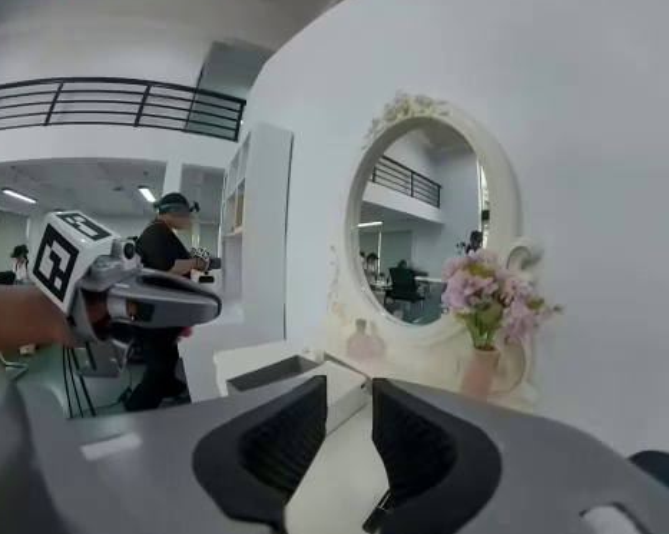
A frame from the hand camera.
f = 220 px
Ranking the box at (267, 374) and the point at (225, 329) by distance from the camera, which comes out farther? Answer: point at (225, 329)
Checking: how far is the point at (386, 195) from my camera right now, in mm? Answer: 633
distance from camera to the point at (367, 453), in mm? Answer: 327
From this vantage point, how far off is the point at (221, 133), in mm? Answer: 2749
Okay, the point at (344, 431) versus the point at (277, 143): which one's closer to the camera? Answer: point at (344, 431)
